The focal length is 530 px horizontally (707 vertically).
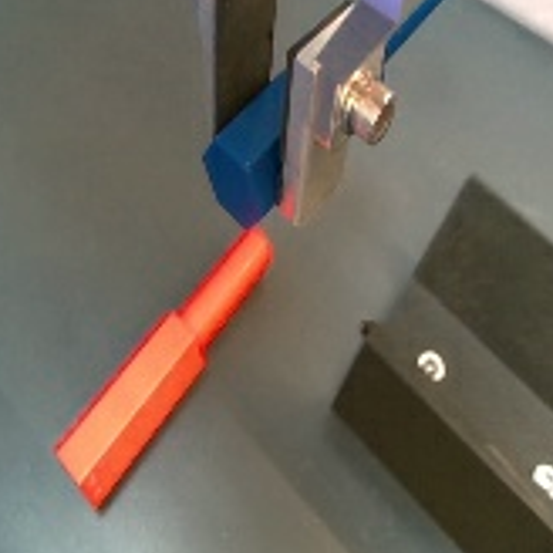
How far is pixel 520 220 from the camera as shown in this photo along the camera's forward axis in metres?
0.213

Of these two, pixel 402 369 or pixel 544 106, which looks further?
pixel 544 106

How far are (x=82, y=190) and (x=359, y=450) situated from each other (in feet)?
0.480

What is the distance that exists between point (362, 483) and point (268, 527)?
3.8 cm

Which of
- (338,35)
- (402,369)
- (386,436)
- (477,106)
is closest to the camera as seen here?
(338,35)

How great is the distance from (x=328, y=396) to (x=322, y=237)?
0.057 meters

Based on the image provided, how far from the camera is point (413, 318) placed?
225 millimetres

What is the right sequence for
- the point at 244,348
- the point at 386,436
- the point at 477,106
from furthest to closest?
the point at 477,106, the point at 244,348, the point at 386,436

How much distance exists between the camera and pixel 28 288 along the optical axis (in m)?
0.212

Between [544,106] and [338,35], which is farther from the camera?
[544,106]

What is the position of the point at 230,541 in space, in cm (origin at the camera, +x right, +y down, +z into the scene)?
(-1.6, 7.0, 18.7)

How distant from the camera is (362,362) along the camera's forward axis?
0.179 meters

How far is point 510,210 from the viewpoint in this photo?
0.214 metres

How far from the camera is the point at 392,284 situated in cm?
23.8

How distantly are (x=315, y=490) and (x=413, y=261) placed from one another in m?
0.093

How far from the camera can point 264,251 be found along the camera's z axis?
0.709 feet

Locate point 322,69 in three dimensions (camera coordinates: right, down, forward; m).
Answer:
(0.009, -0.033, 0.111)

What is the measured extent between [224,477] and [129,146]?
0.125 metres

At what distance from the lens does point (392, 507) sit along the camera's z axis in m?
0.201

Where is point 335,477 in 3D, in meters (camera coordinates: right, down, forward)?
(0.022, 0.056, 0.202)

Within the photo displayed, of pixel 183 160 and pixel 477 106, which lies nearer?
pixel 183 160

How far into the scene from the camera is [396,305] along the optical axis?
226mm

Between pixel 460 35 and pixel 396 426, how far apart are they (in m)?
0.202
